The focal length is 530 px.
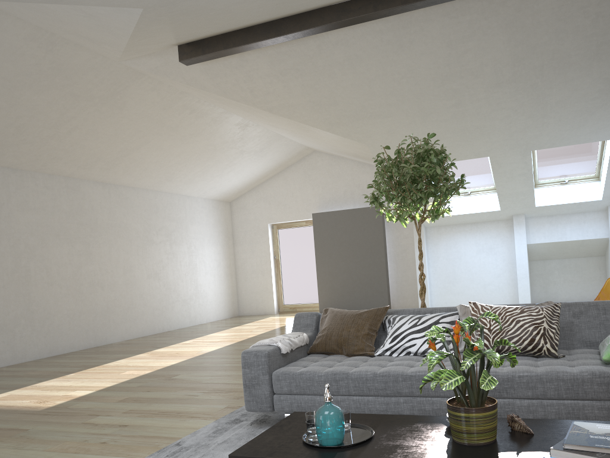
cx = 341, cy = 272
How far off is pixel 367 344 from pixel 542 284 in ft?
25.6

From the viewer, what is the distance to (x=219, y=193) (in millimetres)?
11984

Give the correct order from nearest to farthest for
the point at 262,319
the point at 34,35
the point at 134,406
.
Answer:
the point at 134,406 → the point at 34,35 → the point at 262,319

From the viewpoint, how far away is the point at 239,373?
5471 millimetres

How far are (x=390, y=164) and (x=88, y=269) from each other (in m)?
6.49

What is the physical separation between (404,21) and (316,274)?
7.45m

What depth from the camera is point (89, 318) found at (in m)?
8.64

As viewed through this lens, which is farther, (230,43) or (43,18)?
(230,43)

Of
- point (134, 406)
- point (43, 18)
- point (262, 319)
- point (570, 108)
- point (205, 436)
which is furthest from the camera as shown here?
point (262, 319)

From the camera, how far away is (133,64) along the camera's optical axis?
21.1ft

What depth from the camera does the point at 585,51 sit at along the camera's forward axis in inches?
228

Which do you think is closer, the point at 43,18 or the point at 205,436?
the point at 205,436

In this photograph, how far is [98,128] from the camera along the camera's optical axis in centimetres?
753

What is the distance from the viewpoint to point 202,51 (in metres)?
5.88

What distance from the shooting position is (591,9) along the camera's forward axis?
526 centimetres

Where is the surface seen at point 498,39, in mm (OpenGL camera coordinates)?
(1693, 2515, -5692)

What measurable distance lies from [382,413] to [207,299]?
30.3ft

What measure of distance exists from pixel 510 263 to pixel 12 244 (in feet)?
26.7

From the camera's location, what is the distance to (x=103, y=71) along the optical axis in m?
6.44

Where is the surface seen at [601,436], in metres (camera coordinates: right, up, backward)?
(0.86, -0.54, -1.74)

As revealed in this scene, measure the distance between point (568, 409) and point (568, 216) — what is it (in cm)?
752

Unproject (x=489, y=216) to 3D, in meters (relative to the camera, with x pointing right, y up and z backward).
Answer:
(2.73, 1.04, -9.73)

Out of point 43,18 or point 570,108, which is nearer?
point 43,18
